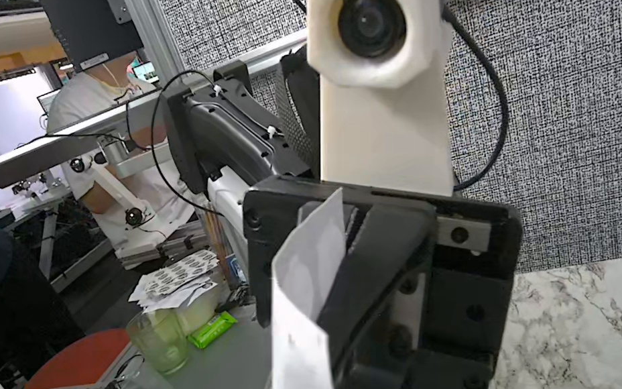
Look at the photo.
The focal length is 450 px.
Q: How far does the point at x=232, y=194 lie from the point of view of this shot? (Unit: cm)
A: Approximately 48.9 cm.
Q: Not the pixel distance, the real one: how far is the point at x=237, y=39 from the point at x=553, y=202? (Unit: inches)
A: Approximately 21.6 in.
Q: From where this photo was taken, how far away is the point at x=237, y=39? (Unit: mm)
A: Approximately 732 mm.
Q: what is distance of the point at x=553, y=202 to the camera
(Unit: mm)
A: Approximately 707 mm.
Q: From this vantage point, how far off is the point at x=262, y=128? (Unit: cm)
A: Approximately 41.4 cm.
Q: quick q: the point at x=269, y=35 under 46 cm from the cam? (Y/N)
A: N.
